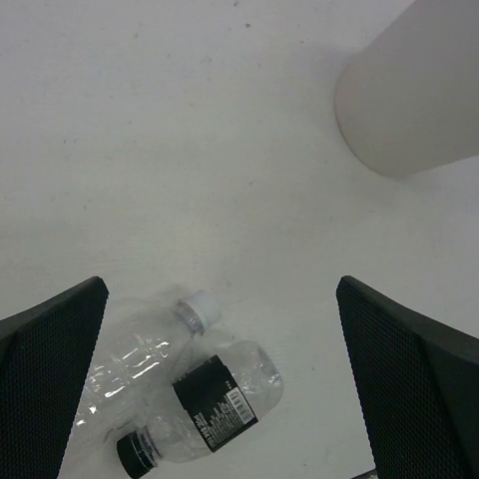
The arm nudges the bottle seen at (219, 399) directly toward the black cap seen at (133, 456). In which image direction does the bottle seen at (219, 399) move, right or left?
left

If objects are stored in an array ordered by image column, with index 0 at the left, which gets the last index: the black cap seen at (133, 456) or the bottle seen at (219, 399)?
the bottle

